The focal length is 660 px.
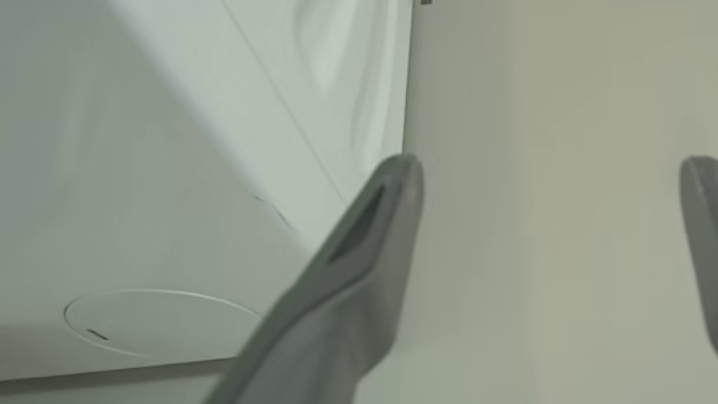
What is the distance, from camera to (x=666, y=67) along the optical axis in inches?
20.99

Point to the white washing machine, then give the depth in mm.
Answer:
[4,38], 223 mm

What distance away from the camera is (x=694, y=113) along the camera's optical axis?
49.4 cm

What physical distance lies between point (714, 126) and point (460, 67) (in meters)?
0.24

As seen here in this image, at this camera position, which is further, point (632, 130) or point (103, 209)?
point (632, 130)

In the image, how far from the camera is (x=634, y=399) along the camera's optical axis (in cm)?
37.6

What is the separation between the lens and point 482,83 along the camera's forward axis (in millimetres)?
587

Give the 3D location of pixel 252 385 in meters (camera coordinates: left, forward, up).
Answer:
(0.010, 0.073, -0.018)

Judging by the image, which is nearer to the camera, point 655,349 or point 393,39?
point 655,349

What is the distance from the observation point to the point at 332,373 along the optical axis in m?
0.08

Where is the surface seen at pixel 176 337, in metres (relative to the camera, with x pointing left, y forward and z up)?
(0.098, 0.404, -0.074)

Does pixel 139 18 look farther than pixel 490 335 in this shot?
No

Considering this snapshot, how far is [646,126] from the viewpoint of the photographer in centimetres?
50.0

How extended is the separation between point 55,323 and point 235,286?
0.10 meters

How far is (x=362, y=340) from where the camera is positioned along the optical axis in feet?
0.28

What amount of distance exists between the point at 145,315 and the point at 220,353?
0.06 metres

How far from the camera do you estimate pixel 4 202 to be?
287 millimetres

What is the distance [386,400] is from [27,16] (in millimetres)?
301
